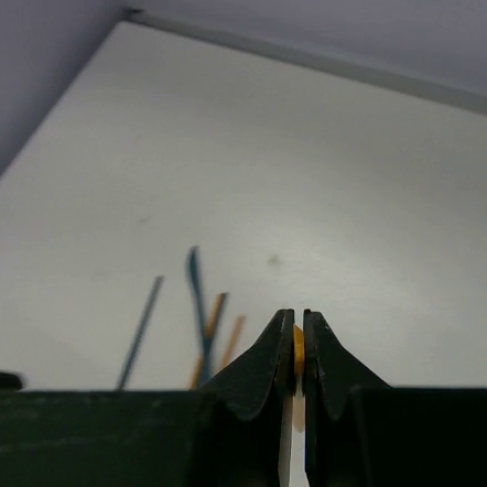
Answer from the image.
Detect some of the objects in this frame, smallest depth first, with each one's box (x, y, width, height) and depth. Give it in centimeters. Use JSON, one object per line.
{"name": "orange pencil", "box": [190, 293, 36, 96], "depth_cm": 47.9}
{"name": "blue pen", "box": [186, 247, 26, 136], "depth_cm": 50.7}

